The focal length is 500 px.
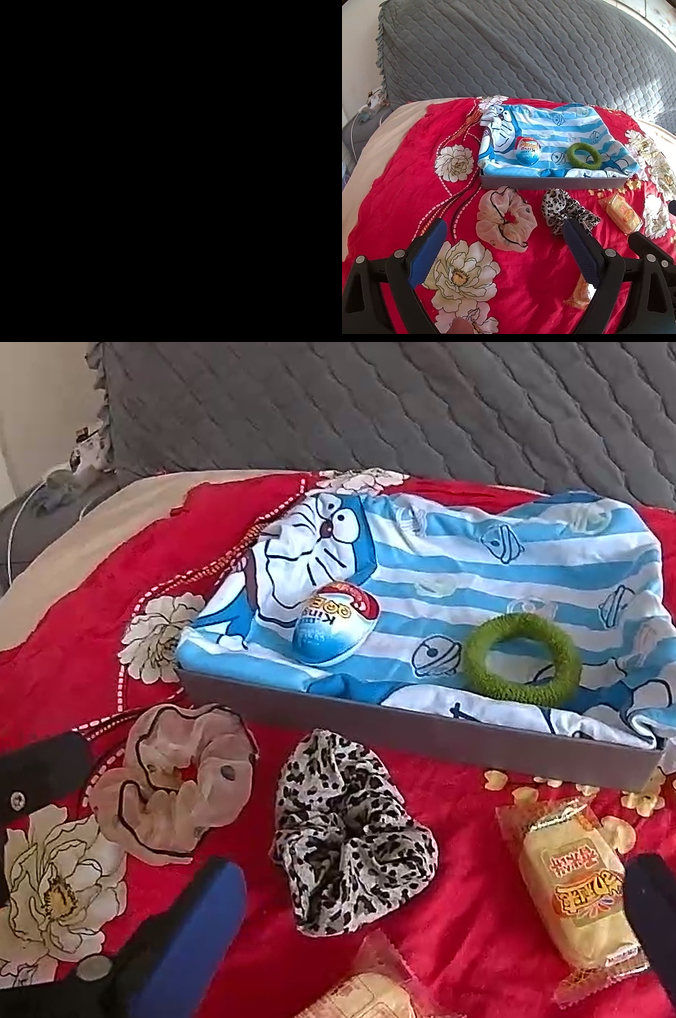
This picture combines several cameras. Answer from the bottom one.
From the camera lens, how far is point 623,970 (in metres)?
0.159

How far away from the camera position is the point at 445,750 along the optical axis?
270 mm

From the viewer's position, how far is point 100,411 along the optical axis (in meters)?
0.752

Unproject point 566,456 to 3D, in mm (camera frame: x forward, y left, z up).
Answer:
(528, -267, 283)

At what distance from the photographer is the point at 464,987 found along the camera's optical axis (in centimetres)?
18.1

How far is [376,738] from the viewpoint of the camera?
0.286m

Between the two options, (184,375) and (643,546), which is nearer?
(643,546)

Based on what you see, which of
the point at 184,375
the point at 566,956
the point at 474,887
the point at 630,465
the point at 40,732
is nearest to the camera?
the point at 566,956

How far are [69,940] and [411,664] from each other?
281 millimetres

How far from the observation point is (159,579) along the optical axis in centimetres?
44.8

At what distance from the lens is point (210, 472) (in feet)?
2.285

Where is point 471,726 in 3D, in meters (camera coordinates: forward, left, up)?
(0.248, -0.068, -0.023)

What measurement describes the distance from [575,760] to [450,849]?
0.080 m

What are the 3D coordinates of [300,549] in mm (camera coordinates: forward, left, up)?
(400, 33, 105)

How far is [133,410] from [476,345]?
55.5cm

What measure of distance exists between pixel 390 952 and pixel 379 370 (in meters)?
0.635

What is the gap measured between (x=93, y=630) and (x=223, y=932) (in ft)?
1.236

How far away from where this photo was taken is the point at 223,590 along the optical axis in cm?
35.8

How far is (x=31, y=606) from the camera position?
50.3 centimetres

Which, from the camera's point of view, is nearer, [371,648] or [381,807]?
[381,807]

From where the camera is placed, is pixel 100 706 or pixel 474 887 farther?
pixel 100 706

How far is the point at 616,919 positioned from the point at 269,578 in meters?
0.329

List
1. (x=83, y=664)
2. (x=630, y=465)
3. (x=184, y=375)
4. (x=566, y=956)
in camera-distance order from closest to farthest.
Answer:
(x=566, y=956)
(x=83, y=664)
(x=630, y=465)
(x=184, y=375)
